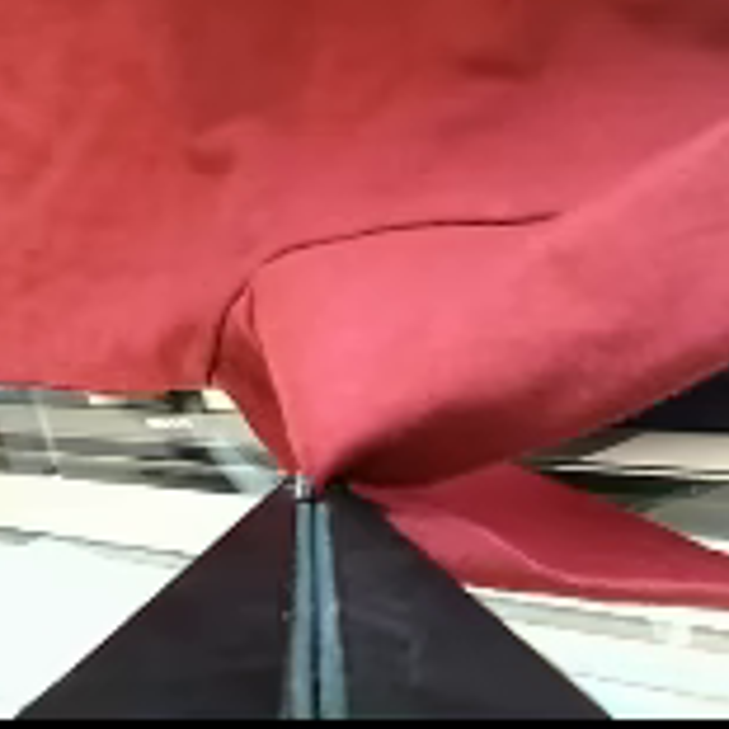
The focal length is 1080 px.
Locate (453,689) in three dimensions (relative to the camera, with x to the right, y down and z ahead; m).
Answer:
(0.008, 0.031, 0.102)

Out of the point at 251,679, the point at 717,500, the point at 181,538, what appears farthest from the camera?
the point at 181,538

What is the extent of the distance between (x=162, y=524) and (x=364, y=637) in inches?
11.98

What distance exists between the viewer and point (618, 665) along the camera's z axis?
0.324m

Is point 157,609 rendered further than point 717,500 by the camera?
No

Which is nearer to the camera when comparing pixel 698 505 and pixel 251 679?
pixel 251 679

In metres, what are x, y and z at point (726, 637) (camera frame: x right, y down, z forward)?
(0.099, 0.075, 0.305)

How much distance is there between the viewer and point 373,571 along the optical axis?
0.127 metres

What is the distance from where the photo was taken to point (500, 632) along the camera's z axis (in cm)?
11.4

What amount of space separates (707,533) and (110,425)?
0.223m

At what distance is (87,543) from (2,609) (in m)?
0.075

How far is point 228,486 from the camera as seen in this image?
1.260 feet

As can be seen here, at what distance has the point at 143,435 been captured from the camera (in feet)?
1.317

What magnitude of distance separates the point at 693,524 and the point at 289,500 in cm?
17.8

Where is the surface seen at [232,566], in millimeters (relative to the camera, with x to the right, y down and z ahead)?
(-16, 24, 127)

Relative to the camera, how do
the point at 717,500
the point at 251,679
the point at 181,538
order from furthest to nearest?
the point at 181,538
the point at 717,500
the point at 251,679

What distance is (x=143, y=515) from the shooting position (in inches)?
16.15

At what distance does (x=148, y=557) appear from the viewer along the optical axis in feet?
1.362

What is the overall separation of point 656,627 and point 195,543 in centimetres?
17.0

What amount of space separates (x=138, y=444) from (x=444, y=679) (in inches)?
12.41

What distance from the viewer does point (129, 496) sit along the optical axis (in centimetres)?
41.2

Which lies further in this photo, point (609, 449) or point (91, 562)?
point (91, 562)

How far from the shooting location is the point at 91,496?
16.67 inches
